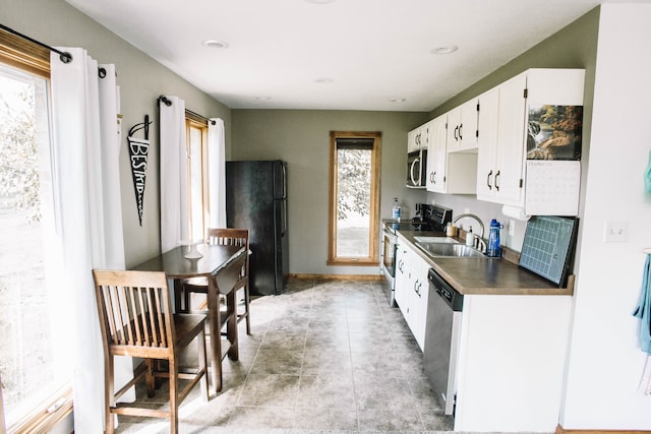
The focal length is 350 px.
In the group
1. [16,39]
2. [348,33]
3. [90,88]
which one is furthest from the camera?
[348,33]

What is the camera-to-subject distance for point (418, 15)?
6.74ft

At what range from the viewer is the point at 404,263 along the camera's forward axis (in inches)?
141

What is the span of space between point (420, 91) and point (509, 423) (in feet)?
10.3

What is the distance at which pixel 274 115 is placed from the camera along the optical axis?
500 cm

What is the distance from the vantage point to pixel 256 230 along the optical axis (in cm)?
443

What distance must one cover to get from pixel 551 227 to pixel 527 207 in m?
0.28

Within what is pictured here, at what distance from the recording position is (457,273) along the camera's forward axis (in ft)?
7.48

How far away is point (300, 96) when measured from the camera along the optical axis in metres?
4.16

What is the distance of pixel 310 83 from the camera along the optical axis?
3594 millimetres

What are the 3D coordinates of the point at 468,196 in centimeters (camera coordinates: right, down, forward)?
(149, -21, 365)

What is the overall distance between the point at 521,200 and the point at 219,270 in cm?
201

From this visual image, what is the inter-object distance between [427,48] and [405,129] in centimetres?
251

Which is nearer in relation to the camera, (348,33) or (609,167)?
(609,167)

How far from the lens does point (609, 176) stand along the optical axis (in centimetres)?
192

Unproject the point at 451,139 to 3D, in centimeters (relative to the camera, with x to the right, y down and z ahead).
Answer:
(119, -73, 333)

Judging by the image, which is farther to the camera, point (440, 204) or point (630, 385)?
point (440, 204)

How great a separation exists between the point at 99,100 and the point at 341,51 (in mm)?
1661

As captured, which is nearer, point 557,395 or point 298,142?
point 557,395

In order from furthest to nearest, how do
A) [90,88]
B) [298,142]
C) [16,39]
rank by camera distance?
[298,142], [90,88], [16,39]

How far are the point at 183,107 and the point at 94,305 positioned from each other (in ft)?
6.13

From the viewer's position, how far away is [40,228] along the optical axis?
1.92m

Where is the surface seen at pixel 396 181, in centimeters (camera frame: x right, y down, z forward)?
(103, -52, 509)
